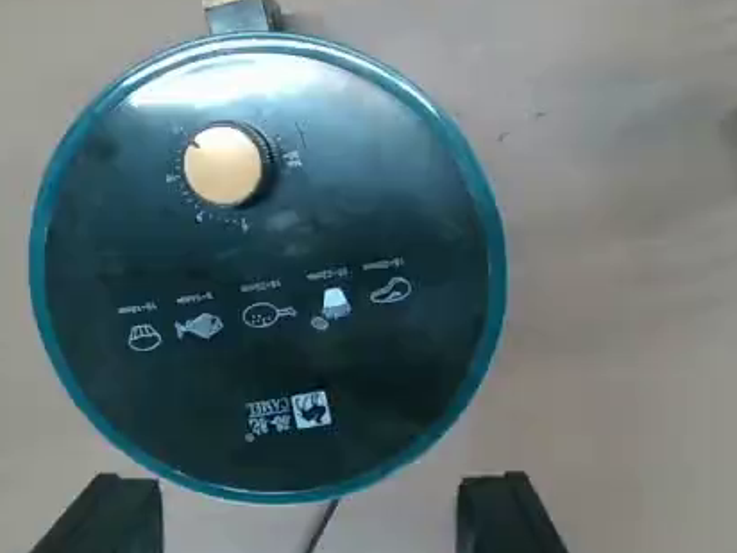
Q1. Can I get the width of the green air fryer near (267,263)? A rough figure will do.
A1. About 21 cm across.

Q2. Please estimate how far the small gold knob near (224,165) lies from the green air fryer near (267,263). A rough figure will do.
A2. Somewhere around 5 cm.

